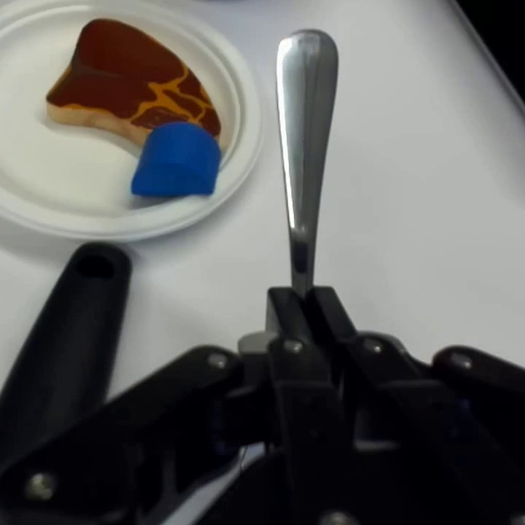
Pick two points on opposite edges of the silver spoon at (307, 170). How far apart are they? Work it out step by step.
Physical size ≈ 8.0 cm
Edges: (307, 29), (307, 291)
Apparent size = 291 - 29 = 262 px
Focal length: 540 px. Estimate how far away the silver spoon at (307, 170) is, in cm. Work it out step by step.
Depth = focal length · physical size / apparent size = 540 · 8.0 / 262 = 16.5 cm
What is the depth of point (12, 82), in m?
0.261
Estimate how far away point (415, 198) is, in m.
0.270
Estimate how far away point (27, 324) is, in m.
0.209
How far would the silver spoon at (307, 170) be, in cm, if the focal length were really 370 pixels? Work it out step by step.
Depth = focal length · physical size / apparent size = 370 · 8.0 / 262 = 11.3 cm
